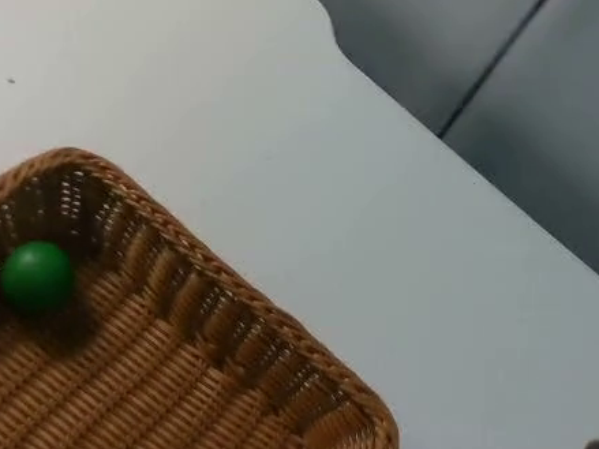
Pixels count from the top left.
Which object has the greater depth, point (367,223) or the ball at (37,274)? point (367,223)
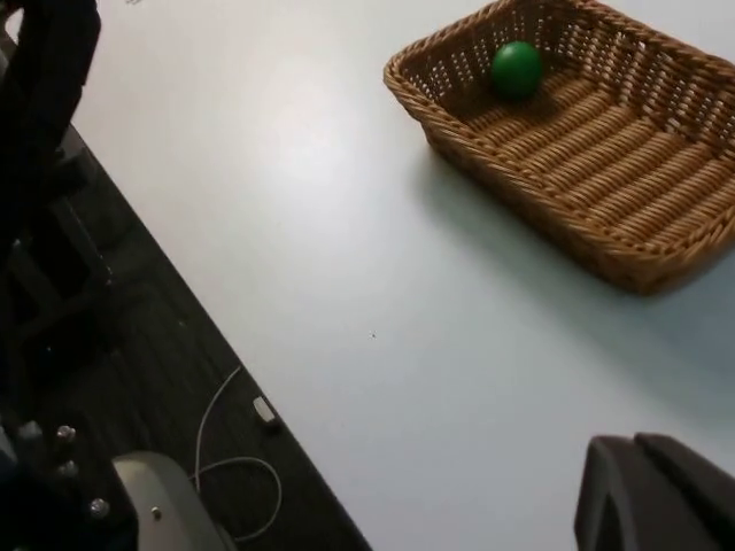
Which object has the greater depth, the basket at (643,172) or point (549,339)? basket at (643,172)
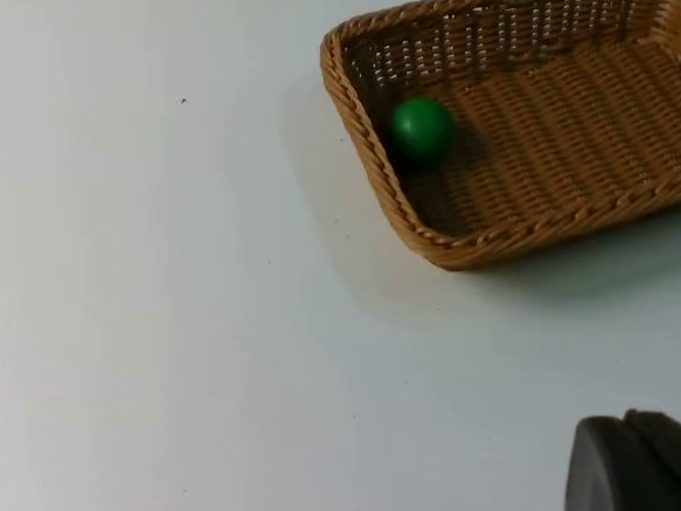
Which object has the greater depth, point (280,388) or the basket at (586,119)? basket at (586,119)
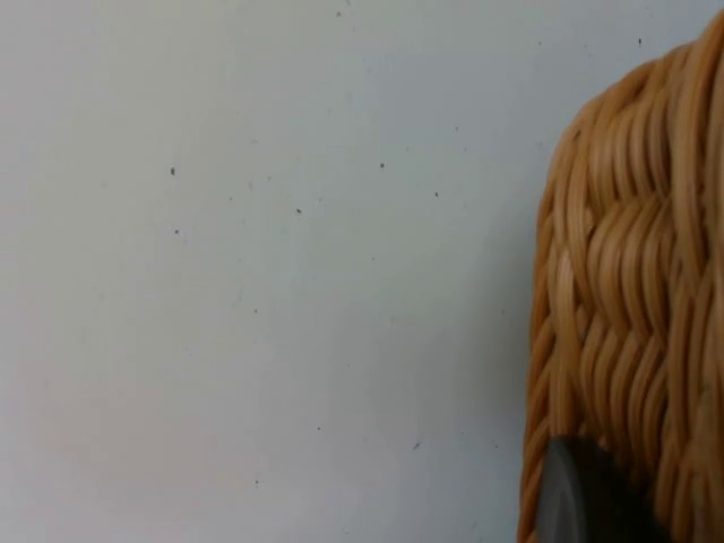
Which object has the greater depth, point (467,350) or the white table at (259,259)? point (467,350)
